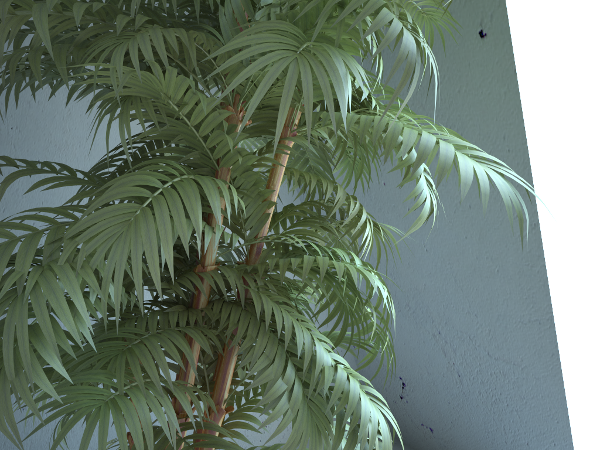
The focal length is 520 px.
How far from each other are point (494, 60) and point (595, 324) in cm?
106

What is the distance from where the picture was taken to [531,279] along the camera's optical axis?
1.62 m

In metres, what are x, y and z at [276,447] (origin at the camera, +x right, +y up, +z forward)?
(-0.04, -0.43, 1.01)

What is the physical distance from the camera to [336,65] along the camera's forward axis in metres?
0.54

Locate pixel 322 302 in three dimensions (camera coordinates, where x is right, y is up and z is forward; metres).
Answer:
(0.06, -0.19, 1.29)

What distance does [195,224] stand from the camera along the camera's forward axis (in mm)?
635

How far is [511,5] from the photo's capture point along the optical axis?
1287 mm

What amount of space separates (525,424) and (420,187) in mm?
1651

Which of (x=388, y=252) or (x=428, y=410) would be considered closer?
(x=388, y=252)

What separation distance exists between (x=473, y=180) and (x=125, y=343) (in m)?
1.21

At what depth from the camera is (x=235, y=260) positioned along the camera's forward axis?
1198 millimetres

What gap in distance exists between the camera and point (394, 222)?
1.97 m

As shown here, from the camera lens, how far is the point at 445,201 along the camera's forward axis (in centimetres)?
173

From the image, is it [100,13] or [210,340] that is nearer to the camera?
[100,13]

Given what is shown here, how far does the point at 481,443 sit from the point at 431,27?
1837 mm

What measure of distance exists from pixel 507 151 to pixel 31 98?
1.46 m

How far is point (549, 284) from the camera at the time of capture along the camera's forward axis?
1.58m

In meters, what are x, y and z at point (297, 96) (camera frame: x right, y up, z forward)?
(0.00, 0.21, 0.84)

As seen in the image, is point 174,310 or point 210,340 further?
point 210,340

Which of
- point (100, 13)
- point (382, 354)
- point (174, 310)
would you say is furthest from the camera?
point (382, 354)

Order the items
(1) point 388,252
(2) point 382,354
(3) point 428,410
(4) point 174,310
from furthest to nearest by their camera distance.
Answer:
(3) point 428,410
(1) point 388,252
(2) point 382,354
(4) point 174,310

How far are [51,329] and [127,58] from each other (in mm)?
428

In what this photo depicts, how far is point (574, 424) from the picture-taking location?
182 cm
